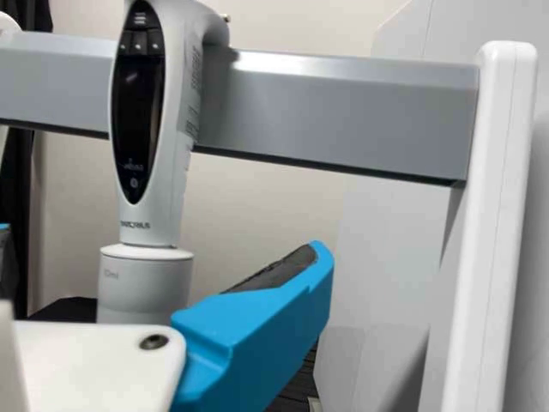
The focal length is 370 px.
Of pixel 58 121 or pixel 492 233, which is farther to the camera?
pixel 58 121

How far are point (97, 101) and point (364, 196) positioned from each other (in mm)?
286

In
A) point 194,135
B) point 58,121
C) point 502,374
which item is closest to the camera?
point 502,374

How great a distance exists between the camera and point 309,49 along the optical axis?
82.0cm

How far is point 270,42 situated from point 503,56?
0.753 m

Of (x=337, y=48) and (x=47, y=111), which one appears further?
(x=337, y=48)

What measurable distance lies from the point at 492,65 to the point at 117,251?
0.551 feet

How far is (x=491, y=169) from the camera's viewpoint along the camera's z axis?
14.9 centimetres

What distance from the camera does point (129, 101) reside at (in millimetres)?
152

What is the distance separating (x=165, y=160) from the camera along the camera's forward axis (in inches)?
6.05

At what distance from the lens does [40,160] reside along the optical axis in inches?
42.48

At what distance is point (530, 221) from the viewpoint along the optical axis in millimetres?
176

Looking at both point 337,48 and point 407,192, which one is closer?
point 407,192

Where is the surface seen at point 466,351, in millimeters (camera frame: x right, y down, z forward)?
(71, 54, 141)

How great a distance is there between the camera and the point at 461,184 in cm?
16.1

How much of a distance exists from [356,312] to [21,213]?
43.37 inches

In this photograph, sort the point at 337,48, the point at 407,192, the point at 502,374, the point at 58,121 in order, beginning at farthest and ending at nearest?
the point at 337,48, the point at 407,192, the point at 58,121, the point at 502,374

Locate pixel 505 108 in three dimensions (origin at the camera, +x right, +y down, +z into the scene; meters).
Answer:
(0.092, -0.039, 0.151)

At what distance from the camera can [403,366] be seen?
0.268 m

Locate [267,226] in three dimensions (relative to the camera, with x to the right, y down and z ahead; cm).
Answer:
(-1.6, 4.5, 86.4)

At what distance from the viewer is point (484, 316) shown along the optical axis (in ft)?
0.464

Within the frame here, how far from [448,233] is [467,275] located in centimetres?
2.5

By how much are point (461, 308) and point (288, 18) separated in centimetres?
81.5
